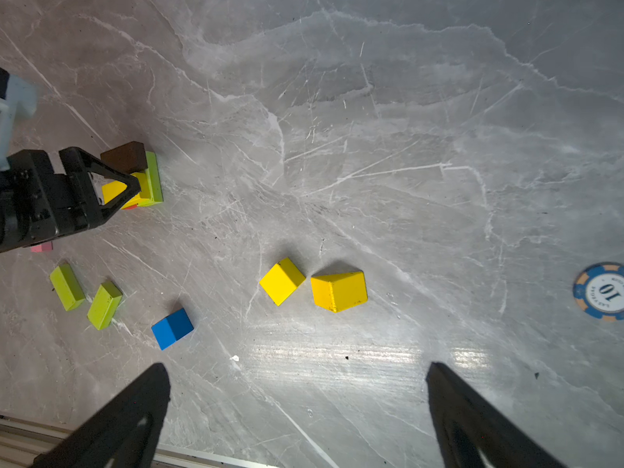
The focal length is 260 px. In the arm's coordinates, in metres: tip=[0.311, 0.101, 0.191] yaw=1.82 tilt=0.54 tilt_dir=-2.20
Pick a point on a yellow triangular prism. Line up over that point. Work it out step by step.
Yellow triangular prism: pixel (338, 291)
Going straight down, the gripper lands at: (357, 271)
Offset right in the image: about -0.015 m
Offset up in the image: about -0.015 m
Image right, in the arm's axes = (cos(yaw), sin(yaw)) = (cos(1.82), sin(1.82)) = (-0.247, 0.969)
Image up, in the arm's axes = (-sin(yaw), cos(yaw)) = (-0.969, -0.247)
Move = offset right * image right + offset up * image up = -0.015 * (-0.247, 0.969) + (-0.015) * (-0.969, -0.247) = (0.018, -0.011) m
New position = tip + move = (0.311, 0.101) + (0.018, -0.011) = (0.329, 0.090) m
Distance to move = sqrt(0.018^2 + (-0.011)^2) = 0.021 m
Lined up before the move (within 0.02 m)? 0.021 >= 0.02, so no
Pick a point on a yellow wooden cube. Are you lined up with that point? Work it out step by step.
Yellow wooden cube: pixel (282, 281)
Going straight down, the gripper lands at: (357, 271)
Offset right in the image: about -0.069 m
Offset up in the image: about -0.009 m
Image right, in the arm's axes = (cos(yaw), sin(yaw)) = (cos(1.82), sin(1.82)) = (-0.247, 0.969)
Image up, in the arm's axes = (-sin(yaw), cos(yaw)) = (-0.969, -0.247)
Move = offset right * image right + offset up * image up = -0.069 * (-0.247, 0.969) + (-0.009) * (-0.969, -0.247) = (0.026, -0.065) m
New position = tip + move = (0.311, 0.101) + (0.026, -0.065) = (0.337, 0.036) m
Distance to move = sqrt(0.026^2 + (-0.065)^2) = 0.070 m
Lined up (within 0.02 m)? 0.070 >= 0.02, so no
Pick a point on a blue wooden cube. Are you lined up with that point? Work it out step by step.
Blue wooden cube: pixel (172, 327)
Going straight down, the gripper lands at: (357, 271)
Offset right in the image: about -0.213 m
Offset up in the image: about -0.075 m
Image right, in the arm's axes = (cos(yaw), sin(yaw)) = (cos(1.82), sin(1.82)) = (-0.247, 0.969)
Image up, in the arm's axes = (-sin(yaw), cos(yaw)) = (-0.969, -0.247)
Move = offset right * image right + offset up * image up = -0.213 * (-0.247, 0.969) + (-0.075) * (-0.969, -0.247) = (0.125, -0.188) m
New position = tip + move = (0.311, 0.101) + (0.125, -0.188) = (0.436, -0.087) m
Distance to move = sqrt(0.125^2 + (-0.188)^2) = 0.226 m
Lined up (within 0.02 m)? 0.226 >= 0.02, so no
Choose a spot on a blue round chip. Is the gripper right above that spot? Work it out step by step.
Blue round chip: pixel (609, 291)
Going straight down, the gripper lands at: (357, 271)
Offset right in the image: about 0.185 m
Offset up in the image: about -0.002 m
Image right, in the arm's axes = (cos(yaw), sin(yaw)) = (cos(1.82), sin(1.82)) = (-0.247, 0.969)
Image up, in the arm's axes = (-sin(yaw), cos(yaw)) = (-0.969, -0.247)
Move = offset right * image right + offset up * image up = 0.185 * (-0.247, 0.969) + (-0.002) * (-0.969, -0.247) = (-0.044, 0.180) m
New position = tip + move = (0.311, 0.101) + (-0.044, 0.180) = (0.267, 0.281) m
Distance to move = sqrt((-0.044)^2 + 0.180^2) = 0.185 m
Lined up (within 0.02 m)? 0.185 >= 0.02, so no
